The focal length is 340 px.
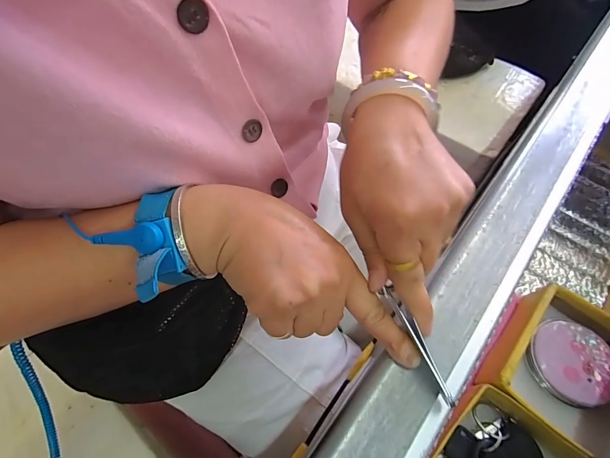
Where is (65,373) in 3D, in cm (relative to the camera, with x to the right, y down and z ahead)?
(-21.2, 12.7, 28.1)

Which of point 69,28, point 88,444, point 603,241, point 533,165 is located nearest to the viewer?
point 69,28

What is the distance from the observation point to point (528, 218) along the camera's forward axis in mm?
271

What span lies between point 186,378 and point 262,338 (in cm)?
8.2

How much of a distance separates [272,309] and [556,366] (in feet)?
0.860

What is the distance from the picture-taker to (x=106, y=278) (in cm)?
18.8

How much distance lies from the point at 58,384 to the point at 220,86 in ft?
1.300

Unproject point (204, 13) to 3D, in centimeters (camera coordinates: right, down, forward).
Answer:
(-5.0, -10.5, 16.7)

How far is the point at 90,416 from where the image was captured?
14.23 inches

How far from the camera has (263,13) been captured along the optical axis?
186 millimetres

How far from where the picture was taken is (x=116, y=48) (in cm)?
15.1

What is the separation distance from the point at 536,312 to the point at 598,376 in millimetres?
64

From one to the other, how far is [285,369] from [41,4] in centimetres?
32.3

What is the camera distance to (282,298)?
0.560 feet

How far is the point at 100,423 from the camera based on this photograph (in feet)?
1.175

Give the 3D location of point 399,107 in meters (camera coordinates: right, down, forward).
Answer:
(0.058, -0.074, 0.216)

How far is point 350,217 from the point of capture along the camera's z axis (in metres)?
0.212

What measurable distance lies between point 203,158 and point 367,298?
0.128 metres

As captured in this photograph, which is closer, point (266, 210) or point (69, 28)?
point (69, 28)

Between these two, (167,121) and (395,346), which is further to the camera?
(395,346)

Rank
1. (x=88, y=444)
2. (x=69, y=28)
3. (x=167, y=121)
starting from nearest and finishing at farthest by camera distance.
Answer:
(x=69, y=28) < (x=167, y=121) < (x=88, y=444)

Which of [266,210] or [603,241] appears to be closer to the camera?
[266,210]

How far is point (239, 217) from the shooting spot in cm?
18.3
